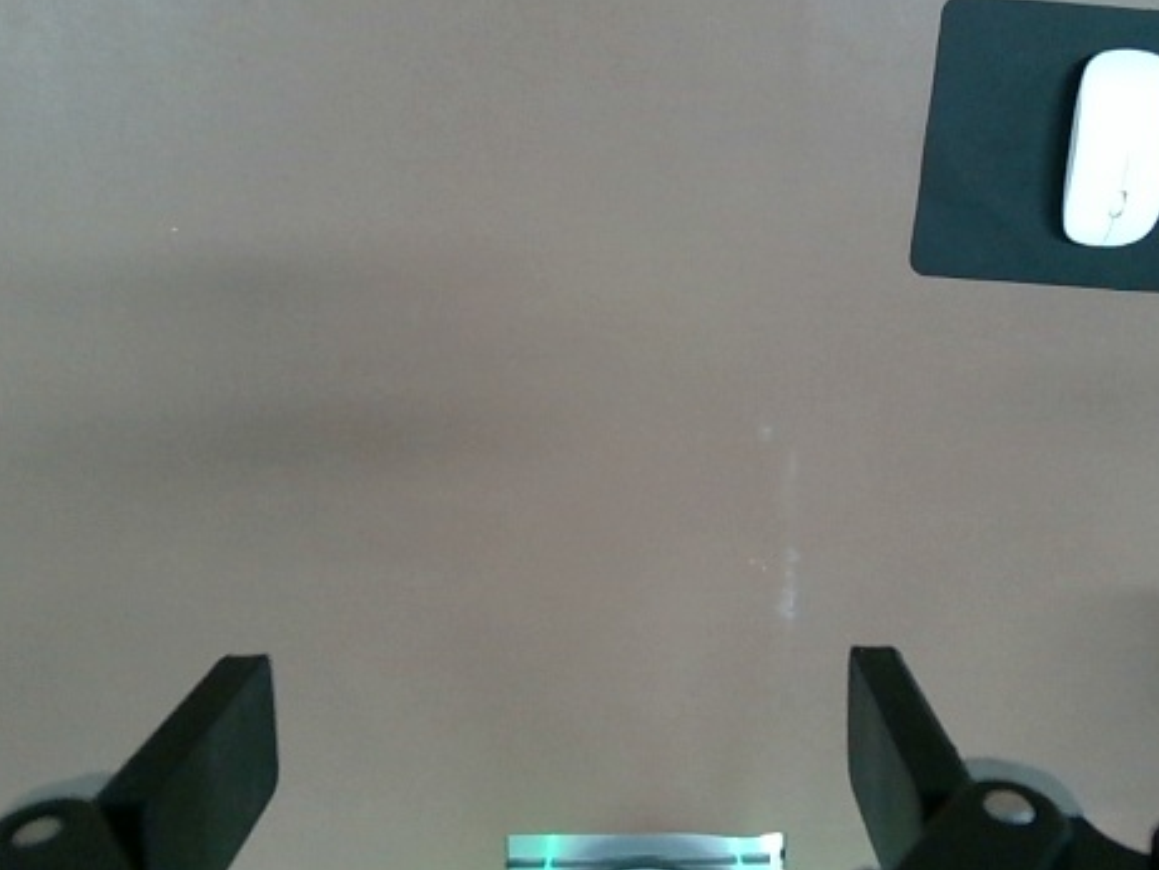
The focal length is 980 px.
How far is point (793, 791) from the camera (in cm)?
66.3
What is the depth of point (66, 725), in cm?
64.9
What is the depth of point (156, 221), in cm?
57.3
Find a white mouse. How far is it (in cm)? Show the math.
Location: (1130, 96)
Edge pixels: (1107, 246), (1138, 50)
Apparent span = sqrt((1138 - 1107)^2 + (246 - 50)^2) = 198 px
Physical span ≈ 11.1 cm
Depth = focal length * physical span / apparent span = 980 * 11.1 / 198 = 54.9 cm
